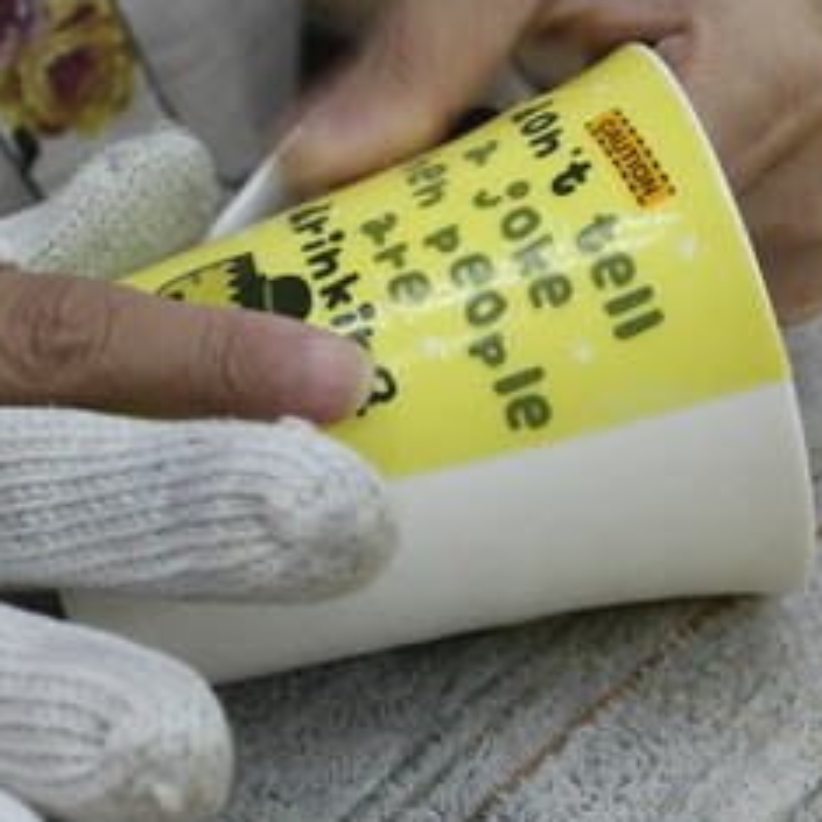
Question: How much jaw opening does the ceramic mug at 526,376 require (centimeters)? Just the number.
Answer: 9.3

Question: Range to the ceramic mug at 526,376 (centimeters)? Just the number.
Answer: 55.3

